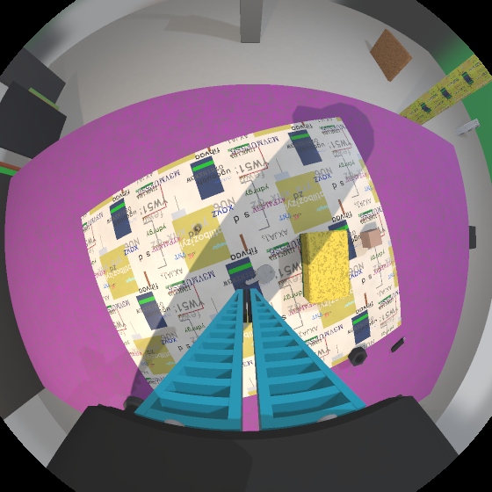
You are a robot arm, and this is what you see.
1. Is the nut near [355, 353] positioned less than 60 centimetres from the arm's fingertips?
yes
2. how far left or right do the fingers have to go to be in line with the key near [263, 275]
Roughly 2.4 centimetres to the right for the key near [263, 275].
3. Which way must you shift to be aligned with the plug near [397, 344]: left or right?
That's right.
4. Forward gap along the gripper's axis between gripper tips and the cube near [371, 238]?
About 9.1 centimetres along the axis.
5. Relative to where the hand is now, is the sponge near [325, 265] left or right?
Easy: right.
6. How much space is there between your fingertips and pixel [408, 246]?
The fingertips are 33.8 centimetres from pixel [408, 246].
